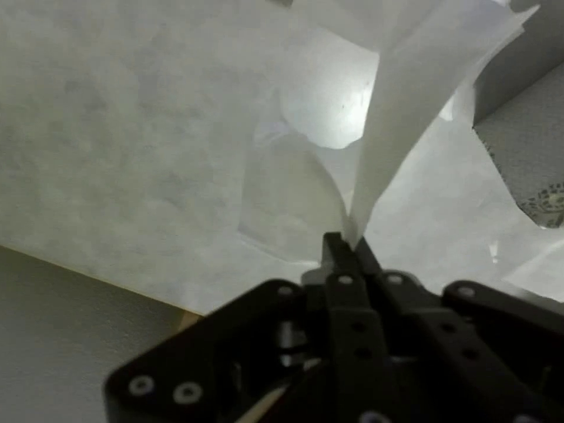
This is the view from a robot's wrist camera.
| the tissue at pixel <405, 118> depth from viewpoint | 18.4 cm |
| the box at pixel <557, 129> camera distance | 38.9 cm |
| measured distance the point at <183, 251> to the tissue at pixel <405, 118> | 49.8 cm |
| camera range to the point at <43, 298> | 68.4 cm |
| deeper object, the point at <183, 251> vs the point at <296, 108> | the point at <183, 251> |
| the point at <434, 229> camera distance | 57.2 cm |
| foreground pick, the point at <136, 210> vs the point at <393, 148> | the point at <393, 148> |
